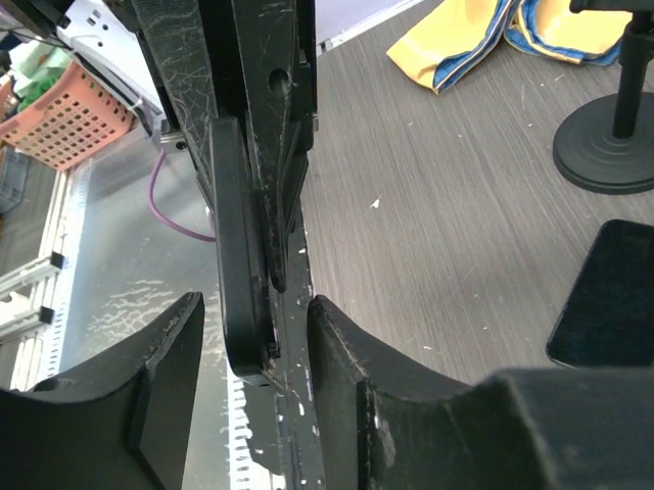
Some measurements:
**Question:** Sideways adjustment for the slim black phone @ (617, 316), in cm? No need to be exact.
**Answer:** From here, 31 cm to the right.

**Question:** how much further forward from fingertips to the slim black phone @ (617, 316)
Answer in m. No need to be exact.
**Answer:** 0.11 m or so.

